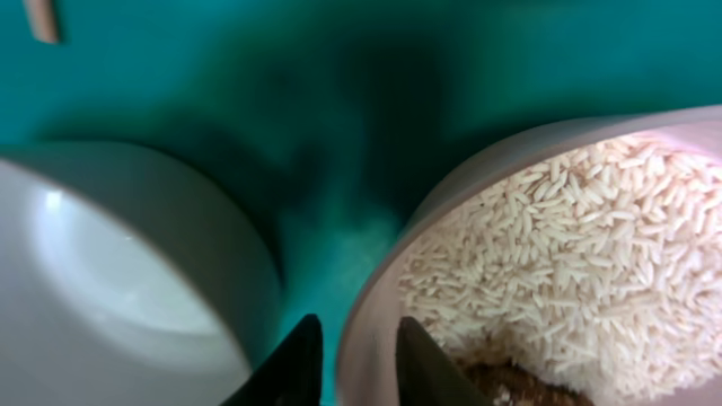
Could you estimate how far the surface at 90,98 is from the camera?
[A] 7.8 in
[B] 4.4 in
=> [B] 4.4 in
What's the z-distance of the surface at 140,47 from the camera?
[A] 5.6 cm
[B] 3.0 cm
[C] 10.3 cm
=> [C] 10.3 cm
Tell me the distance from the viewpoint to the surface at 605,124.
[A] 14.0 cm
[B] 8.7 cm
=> [B] 8.7 cm
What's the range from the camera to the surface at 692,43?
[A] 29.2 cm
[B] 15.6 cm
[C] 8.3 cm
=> [C] 8.3 cm
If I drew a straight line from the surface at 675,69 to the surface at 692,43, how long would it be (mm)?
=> 6 mm
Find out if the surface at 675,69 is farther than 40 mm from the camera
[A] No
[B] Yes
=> [B] Yes
